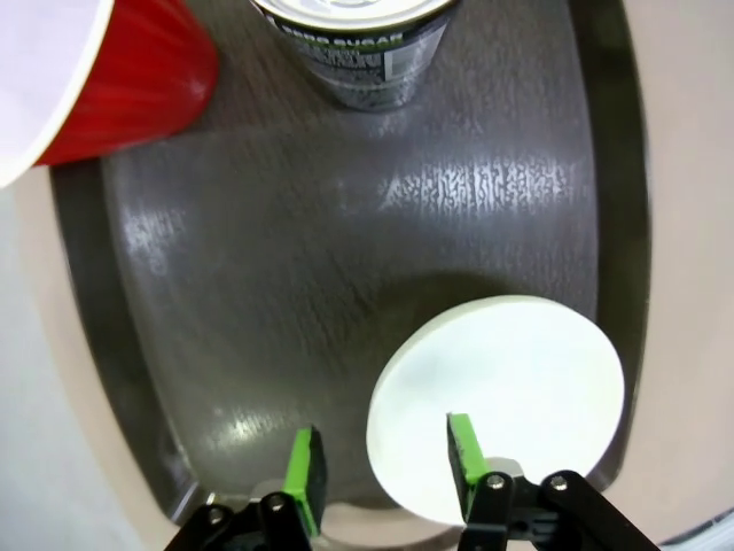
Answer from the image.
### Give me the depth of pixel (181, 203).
177 mm

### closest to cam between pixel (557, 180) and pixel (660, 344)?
pixel (557, 180)

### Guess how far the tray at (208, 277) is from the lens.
186 mm

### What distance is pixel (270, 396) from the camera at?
204 mm

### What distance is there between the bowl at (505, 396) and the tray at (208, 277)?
144 mm

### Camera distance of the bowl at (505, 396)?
165 mm

